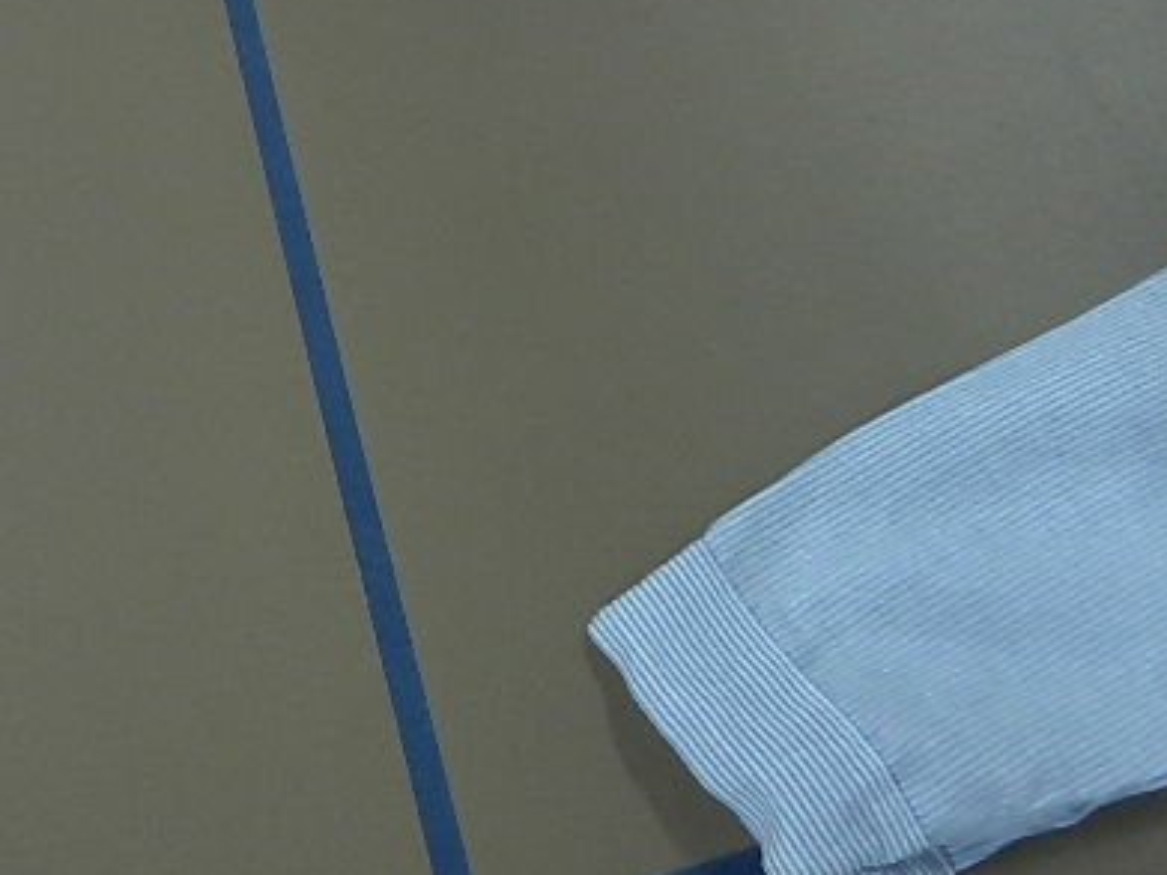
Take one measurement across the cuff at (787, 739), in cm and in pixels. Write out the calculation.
True span ≈ 4.0 cm
Edge pixels: (718, 792), (832, 705)
Span in pixels = √((832 - 718)² + (792 - 705)²) = 143 px
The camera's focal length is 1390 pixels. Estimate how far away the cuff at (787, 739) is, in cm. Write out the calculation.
Distance from the camera = focal length · true span / span in pixels = 1390 · 4.0 / 143 = 38.9 cm
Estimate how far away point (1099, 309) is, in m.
0.450
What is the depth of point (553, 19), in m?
0.498
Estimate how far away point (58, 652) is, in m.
0.411
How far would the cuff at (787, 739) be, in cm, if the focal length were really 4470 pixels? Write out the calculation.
Distance from the camera = focal length · true span / span in pixels = 4470 · 4.0 / 143 = 125.0 cm
